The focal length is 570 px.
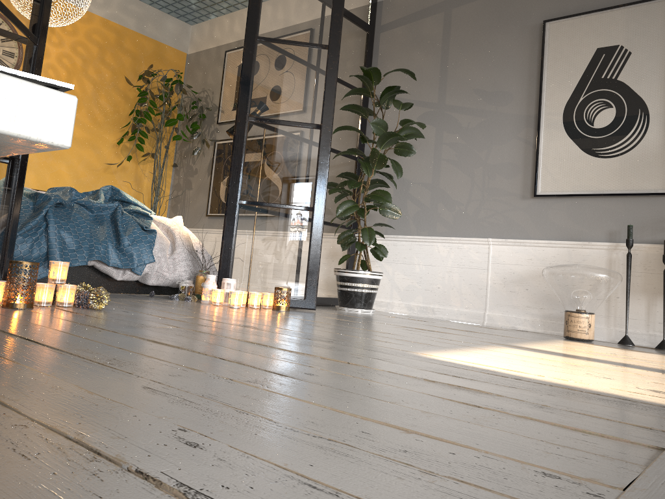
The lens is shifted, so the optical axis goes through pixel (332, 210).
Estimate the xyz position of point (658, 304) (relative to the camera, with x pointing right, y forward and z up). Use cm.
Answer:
(189, 332, -54)

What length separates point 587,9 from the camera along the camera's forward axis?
3.83 meters

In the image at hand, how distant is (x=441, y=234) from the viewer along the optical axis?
4275 mm

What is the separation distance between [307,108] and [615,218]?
6.78ft

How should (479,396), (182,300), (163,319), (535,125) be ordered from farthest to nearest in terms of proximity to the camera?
1. (535,125)
2. (182,300)
3. (163,319)
4. (479,396)

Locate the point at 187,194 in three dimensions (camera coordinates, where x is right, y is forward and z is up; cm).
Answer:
(-159, 630, 17)

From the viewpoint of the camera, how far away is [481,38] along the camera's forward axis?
4.30 m

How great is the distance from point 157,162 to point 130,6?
173 centimetres

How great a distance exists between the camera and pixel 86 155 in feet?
18.8

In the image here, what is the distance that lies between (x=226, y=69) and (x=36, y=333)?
485 cm

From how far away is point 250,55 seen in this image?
12.5ft

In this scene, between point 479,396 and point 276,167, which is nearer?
point 479,396

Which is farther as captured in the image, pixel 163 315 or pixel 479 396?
pixel 163 315

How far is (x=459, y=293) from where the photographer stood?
13.5 ft

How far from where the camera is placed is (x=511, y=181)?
3990 millimetres

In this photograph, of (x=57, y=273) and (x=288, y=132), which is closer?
(x=57, y=273)

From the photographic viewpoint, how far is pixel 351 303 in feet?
13.1

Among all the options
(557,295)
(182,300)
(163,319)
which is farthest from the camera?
(182,300)

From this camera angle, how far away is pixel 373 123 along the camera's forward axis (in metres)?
3.78

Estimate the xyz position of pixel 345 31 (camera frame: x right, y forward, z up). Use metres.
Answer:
(0.11, 4.66, 1.45)

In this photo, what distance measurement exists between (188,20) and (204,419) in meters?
6.34

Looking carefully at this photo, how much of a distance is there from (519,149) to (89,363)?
11.0ft

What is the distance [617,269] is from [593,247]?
0.19 m
